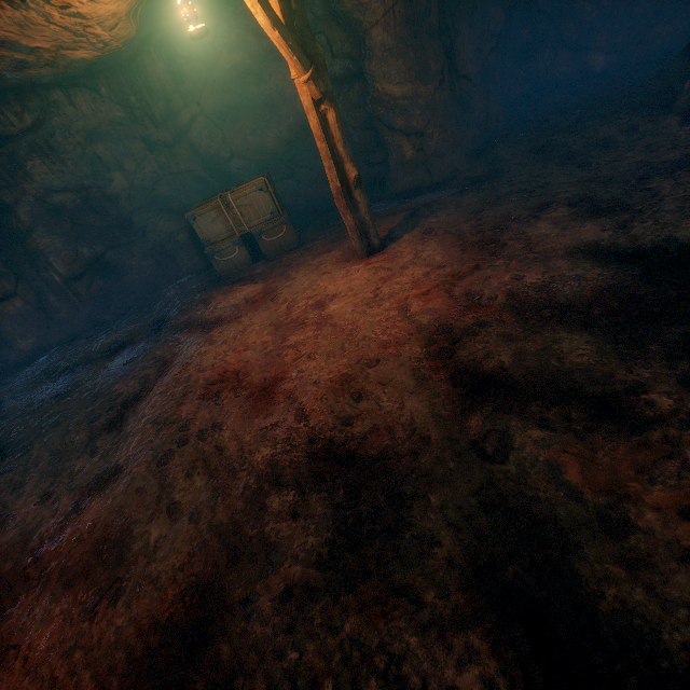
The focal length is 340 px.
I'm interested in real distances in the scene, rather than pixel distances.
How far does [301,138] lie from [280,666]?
1186 centimetres

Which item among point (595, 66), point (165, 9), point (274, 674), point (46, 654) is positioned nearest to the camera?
point (274, 674)

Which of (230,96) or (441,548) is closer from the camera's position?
(441,548)

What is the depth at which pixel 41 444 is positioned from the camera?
480 centimetres

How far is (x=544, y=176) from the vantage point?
652 cm

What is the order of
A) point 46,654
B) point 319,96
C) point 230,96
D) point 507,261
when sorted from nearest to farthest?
point 46,654 < point 507,261 < point 319,96 < point 230,96

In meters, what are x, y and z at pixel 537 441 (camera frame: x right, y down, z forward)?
(1.32, 0.66, 2.37)

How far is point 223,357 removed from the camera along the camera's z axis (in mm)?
5035

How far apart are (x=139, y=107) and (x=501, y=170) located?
9364 millimetres

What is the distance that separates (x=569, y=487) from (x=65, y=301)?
39.5ft

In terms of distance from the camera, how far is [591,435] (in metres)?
2.27

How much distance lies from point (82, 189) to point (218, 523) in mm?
11455

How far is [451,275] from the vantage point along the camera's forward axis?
4730 millimetres

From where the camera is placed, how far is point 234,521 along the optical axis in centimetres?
276

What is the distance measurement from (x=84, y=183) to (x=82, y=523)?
10.4 m

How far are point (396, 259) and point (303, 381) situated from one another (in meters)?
2.97

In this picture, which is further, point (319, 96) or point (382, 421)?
point (319, 96)

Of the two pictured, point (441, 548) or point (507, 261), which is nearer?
point (441, 548)

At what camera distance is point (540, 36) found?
12422 millimetres

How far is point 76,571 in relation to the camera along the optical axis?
287cm

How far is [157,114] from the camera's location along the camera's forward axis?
9.60m

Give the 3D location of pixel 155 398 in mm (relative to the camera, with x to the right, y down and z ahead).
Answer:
(-2592, 731, 4727)

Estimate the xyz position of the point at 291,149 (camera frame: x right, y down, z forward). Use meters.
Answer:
(-1.65, -6.07, 10.70)
